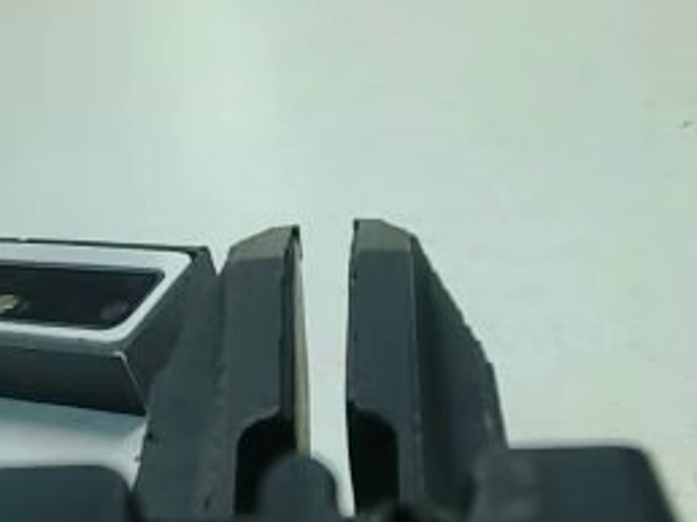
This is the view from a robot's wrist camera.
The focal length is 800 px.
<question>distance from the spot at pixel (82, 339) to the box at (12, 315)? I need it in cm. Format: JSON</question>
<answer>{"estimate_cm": 2.9}</answer>
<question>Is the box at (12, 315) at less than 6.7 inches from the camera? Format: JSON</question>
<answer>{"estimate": false}</answer>
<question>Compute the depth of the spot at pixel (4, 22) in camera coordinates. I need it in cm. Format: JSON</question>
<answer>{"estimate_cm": 57.4}</answer>
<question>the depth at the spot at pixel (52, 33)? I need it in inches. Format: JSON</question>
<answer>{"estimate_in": 20.8}</answer>
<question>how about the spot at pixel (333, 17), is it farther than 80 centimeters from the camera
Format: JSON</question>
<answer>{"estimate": false}</answer>
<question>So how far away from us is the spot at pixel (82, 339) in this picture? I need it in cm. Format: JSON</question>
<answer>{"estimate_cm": 20.2}</answer>
